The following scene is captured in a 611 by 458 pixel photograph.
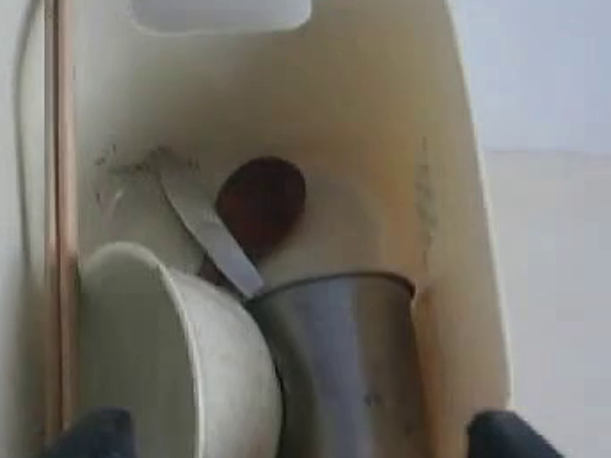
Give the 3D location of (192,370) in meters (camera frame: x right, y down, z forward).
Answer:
(-0.035, 0.043, 0.268)

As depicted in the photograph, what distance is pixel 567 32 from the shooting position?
0.386 m

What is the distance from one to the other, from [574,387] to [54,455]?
1.052ft

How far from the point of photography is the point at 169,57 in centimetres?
39.3

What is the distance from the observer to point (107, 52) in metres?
0.382

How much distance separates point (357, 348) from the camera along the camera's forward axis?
1.061 feet

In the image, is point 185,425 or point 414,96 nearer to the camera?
point 185,425

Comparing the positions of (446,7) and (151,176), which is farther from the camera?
(151,176)

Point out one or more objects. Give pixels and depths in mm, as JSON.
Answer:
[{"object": "metal knife", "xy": [206, 238], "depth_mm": 422}, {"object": "steel cup", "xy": [350, 379], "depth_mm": 319}, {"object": "dark wooden spoon", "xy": [261, 203], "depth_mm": 412}]

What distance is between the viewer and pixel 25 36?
0.343 meters

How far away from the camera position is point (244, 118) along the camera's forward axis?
42.3cm

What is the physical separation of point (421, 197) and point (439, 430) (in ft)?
0.303

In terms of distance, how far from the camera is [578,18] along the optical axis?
37.9 cm

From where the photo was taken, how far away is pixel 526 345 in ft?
1.294

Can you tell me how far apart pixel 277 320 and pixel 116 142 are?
0.488ft

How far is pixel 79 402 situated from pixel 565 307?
220 millimetres

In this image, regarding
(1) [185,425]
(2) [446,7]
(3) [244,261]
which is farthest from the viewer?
(3) [244,261]

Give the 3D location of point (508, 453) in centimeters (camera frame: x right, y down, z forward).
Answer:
(2.4, 2.6, 10.2)
